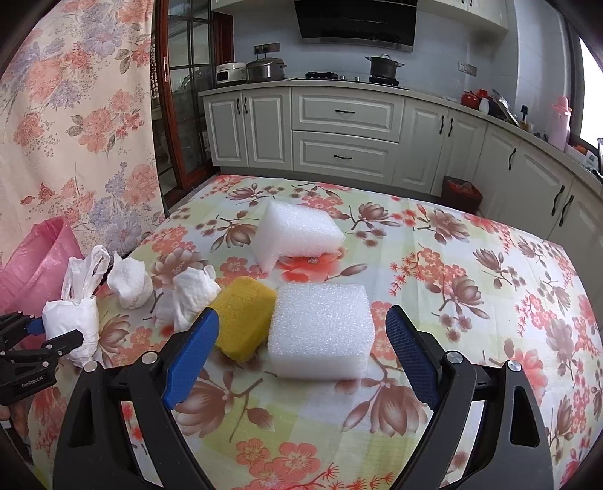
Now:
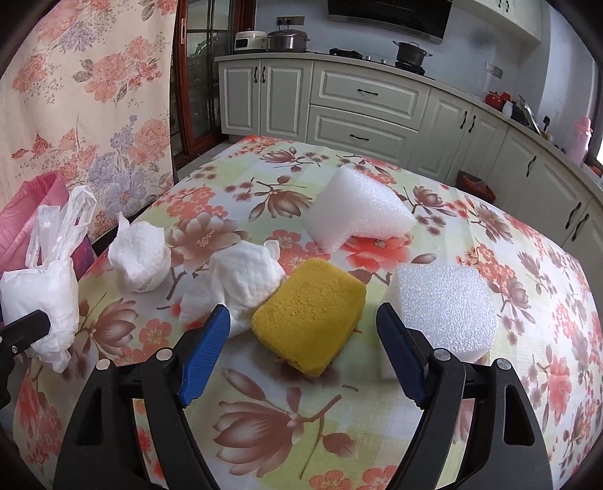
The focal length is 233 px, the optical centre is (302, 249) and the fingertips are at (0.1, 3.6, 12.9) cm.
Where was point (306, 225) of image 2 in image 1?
[252, 251]
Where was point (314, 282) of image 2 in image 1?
[239, 293]
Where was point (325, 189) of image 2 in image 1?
[260, 222]
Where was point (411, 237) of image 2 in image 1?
[345, 251]
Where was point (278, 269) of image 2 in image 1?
[213, 285]
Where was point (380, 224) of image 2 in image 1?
[305, 245]
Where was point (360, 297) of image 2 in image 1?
[272, 303]
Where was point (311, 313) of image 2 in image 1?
[233, 314]
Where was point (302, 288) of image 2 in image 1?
[229, 297]
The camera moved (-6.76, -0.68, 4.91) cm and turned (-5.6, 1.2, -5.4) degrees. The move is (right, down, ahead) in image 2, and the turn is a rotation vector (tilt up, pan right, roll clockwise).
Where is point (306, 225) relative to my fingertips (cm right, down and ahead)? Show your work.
Match in image 1: (252, 251)
Lens distortion: small
Without the rotation = (252, 251) rotated by (5.6, -1.2, 5.4) degrees = (248, 223)
Parallax in x = 248 − 306 = -58 px
Pixels from centre = 248 − 302 = -54 px
Depth = (focal length × move right − pixels from centre × move ahead) ÷ parallax = (233 × (-6.76) − (-54) × 4.91) ÷ (-58) = (-1575.08 − (-265.14)) ÷ (-58) = -1309.94 ÷ (-58) = 22.6 cm
Right of the camera = (x − centre x) × depth ÷ focal length = (306 − 302) × 22.6 ÷ 233 = 0.4 cm
Down from the camera = (y − centre y) × depth ÷ focal length = (225 − 249) × 22.6 ÷ 233 = -2.3 cm
From the fingertips = (right, down, depth) − fingertips = (0.4, -2.3, 22.6) − (0.1, 3.6, 12.9) = (0.3, -5.9, 9.7) cm
Would closing now pinch that exact spot? no
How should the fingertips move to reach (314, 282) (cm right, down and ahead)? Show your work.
Match in image 1: (239, 293)
Lens distortion: small
Without the rotation = (239, 293) rotated by (5.6, -1.2, 5.4) degrees = (232, 264)
Parallax in x = 232 − 314 = -82 px
Pixels from centre = 232 − 302 = -70 px
Depth = (focal length × move right − pixels from centre × move ahead) ÷ parallax = (233 × (-6.76) − (-70) × 4.91) ÷ (-82) = (-1575.08 − (-343.7)) ÷ (-82) = -1231.38 ÷ (-82) = 15.0 cm
Right of the camera = (x − centre x) × depth ÷ focal length = (314 − 302) × 15.0 ÷ 233 = 0.8 cm
Down from the camera = (y − centre y) × depth ÷ focal length = (282 − 249) × 15.0 ÷ 233 = 2.1 cm
From the fingertips = (right, down, depth) − fingertips = (0.8, 2.1, 15.0) − (0.1, 3.6, 12.9) = (0.7, -1.5, 2.1) cm
Would closing now pinch that exact spot? no
